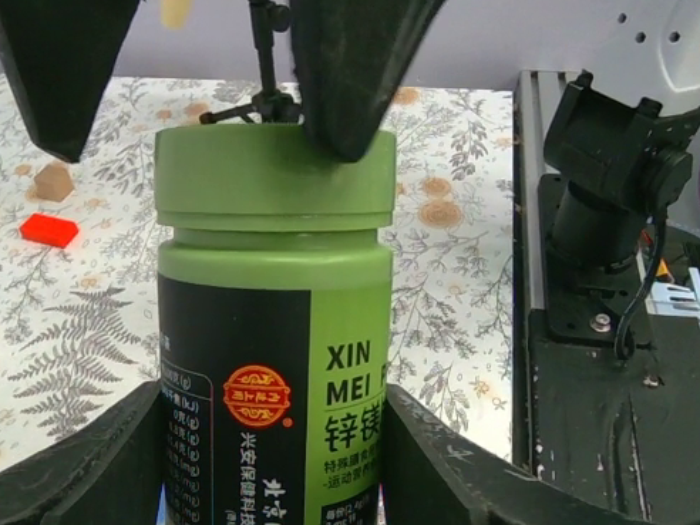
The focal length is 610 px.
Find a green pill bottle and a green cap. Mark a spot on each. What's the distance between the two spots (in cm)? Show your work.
Green pill bottle: pixel (275, 258), depth ≈ 10.7 cm
Green cap: pixel (245, 178), depth ≈ 10.4 cm
Difference in the image plane ≈ 1.4 cm
Depth difference = 10.7 - 10.4 = 0.3 cm
Distance = √(difference in the image plane² + depth difference²) = √(1.4² + 0.3²) = 1.4 cm
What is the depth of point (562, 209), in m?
0.477
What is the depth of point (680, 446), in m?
0.385
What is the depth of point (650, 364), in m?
0.426
